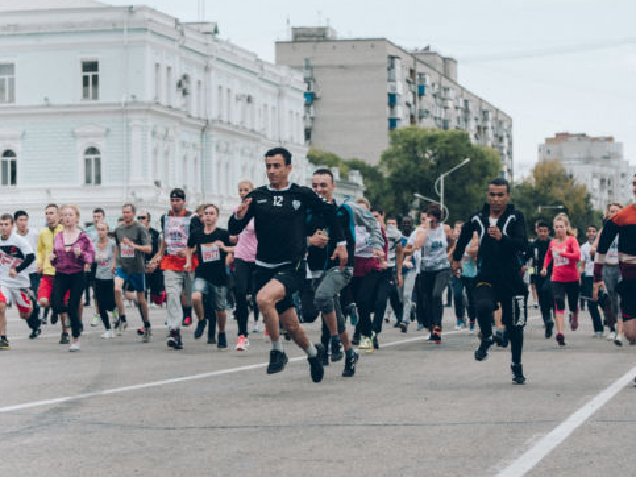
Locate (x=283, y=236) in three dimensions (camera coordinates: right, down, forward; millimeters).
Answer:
(-299, -17, 12687)

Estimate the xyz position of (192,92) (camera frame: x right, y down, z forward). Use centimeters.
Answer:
(-647, -753, 7507)

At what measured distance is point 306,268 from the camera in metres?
13.3

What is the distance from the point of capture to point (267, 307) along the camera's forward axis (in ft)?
40.9

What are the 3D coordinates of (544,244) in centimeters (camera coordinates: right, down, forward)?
(372, 10, 2388)

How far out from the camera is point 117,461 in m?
7.99

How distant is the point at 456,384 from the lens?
42.1 ft

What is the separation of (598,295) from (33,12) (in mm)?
52513

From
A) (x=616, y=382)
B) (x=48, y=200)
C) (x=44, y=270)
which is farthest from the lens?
(x=48, y=200)

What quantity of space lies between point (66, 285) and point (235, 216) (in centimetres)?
626

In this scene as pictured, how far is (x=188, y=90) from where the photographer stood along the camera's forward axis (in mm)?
73884

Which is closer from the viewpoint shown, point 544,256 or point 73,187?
point 544,256

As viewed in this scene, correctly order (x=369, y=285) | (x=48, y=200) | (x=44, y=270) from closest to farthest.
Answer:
(x=369, y=285), (x=44, y=270), (x=48, y=200)

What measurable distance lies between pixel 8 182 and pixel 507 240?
5854 centimetres

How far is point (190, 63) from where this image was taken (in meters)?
74.5

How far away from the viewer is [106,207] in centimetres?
6813

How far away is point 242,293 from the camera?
1750 cm

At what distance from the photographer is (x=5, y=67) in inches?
2725

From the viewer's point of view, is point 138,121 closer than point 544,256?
No

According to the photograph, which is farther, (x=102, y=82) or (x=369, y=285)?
(x=102, y=82)

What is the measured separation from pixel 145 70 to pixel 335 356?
5414 centimetres

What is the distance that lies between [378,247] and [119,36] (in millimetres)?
53145

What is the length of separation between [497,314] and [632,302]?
31.7 ft
